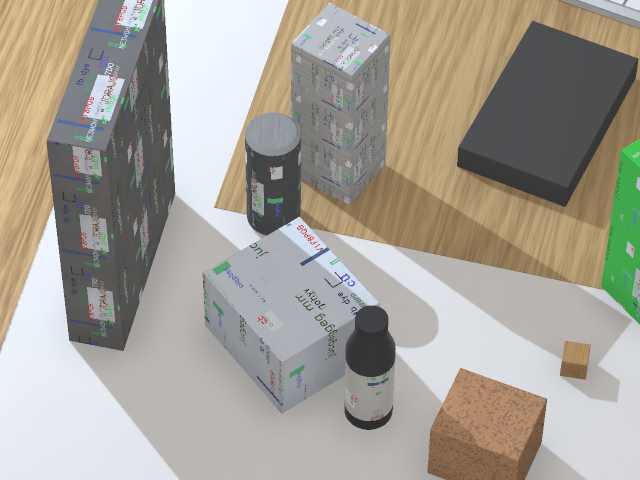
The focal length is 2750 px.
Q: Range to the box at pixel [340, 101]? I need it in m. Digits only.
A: 2.60
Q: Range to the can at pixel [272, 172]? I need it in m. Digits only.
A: 2.61
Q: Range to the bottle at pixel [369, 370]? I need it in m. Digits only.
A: 2.48
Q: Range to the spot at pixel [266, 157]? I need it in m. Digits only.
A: 2.59
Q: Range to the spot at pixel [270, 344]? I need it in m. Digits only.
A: 2.51
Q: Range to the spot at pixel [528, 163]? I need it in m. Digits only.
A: 2.71
